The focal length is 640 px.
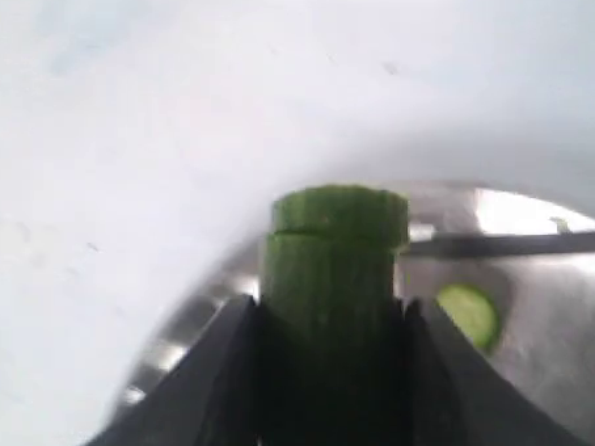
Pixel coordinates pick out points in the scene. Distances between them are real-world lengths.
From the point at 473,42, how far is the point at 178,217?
15.0cm

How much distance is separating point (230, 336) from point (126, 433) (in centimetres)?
2.6

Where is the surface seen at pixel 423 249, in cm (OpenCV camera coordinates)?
(4.9, 1.0, 24.8)

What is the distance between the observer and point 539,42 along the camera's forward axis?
0.847 ft

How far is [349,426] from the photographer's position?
10.0 cm

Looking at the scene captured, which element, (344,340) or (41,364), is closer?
(344,340)

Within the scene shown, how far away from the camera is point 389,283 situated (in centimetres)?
11.0

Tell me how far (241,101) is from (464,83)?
0.10 m

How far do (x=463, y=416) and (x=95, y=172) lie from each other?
0.27 meters

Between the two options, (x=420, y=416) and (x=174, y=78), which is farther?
(x=174, y=78)

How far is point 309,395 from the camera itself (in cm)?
10.2

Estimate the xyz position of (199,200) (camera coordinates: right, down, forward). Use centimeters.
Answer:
(-4.4, -1.0, 29.1)

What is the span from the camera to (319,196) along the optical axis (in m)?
0.11

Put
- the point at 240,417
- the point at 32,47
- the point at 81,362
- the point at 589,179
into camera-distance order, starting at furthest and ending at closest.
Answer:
the point at 32,47 > the point at 81,362 > the point at 589,179 > the point at 240,417

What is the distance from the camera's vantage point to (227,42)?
1.022 feet

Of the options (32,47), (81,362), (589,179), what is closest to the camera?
(589,179)

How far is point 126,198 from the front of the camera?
0.30 m

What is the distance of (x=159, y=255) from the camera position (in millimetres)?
290

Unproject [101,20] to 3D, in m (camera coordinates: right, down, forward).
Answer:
(-0.104, -0.108, 0.343)

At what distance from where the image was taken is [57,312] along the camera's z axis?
0.982 feet

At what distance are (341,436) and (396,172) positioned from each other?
0.569ft

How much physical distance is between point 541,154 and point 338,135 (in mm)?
84

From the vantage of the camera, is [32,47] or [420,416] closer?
[420,416]
